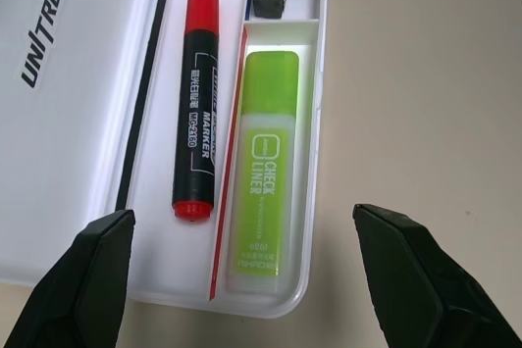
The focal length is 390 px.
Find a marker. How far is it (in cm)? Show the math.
Pixel: (195, 153)
Edge pixels: (180, 102), (216, 103)
Size in pixels = sqrt((216 - 180)^2 + (103 - 102)^2) = 36 px
Physical size: about 1.7 cm
Depth = focal length * physical size / size in pixels = 390 * 1.7 / 36 = 18.4 cm
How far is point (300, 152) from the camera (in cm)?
17.4
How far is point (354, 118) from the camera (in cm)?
17.9
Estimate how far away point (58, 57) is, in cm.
15.5
